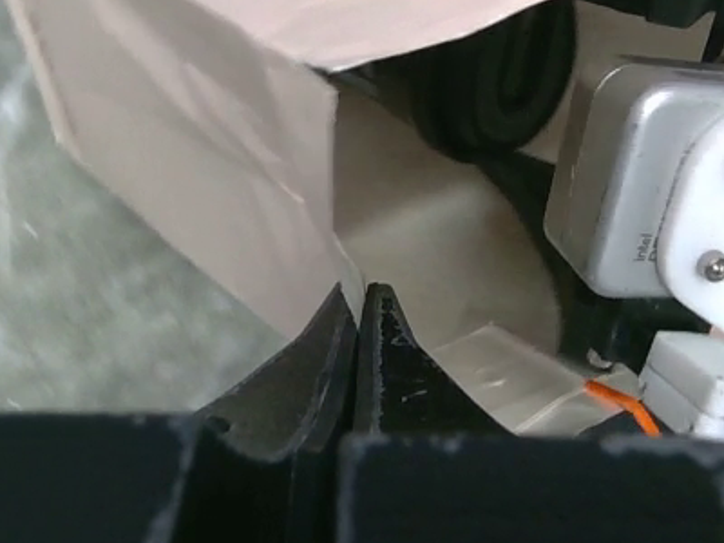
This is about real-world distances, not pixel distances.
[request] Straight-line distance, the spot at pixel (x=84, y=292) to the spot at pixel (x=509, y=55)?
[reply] 227 millimetres
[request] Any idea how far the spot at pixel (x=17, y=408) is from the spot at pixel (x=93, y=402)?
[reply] 32 millimetres
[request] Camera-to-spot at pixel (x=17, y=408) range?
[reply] 336 millimetres
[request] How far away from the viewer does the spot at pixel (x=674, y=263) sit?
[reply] 122 millimetres
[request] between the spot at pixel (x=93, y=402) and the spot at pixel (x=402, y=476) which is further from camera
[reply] the spot at pixel (x=93, y=402)
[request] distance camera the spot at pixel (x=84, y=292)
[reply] 348 millimetres
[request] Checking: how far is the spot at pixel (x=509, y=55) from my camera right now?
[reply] 269 millimetres
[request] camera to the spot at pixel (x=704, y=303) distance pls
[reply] 127 millimetres
